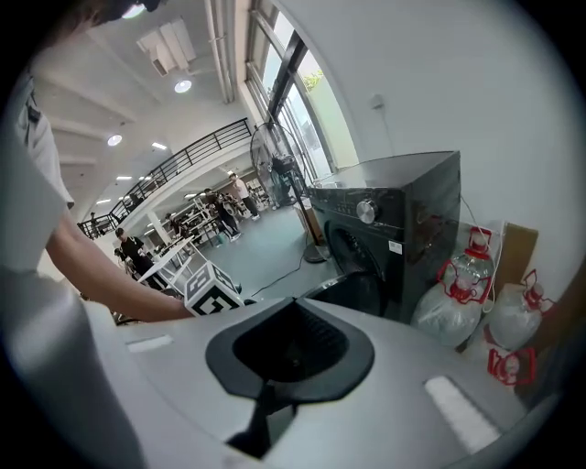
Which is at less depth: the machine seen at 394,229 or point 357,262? the machine seen at 394,229
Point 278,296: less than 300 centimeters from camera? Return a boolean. true
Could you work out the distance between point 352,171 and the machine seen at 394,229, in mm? 437 millimeters
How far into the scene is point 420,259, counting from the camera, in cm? 31.6 centimeters
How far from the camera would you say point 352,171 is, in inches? 24.3 inches
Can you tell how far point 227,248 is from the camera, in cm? 290.1 centimeters
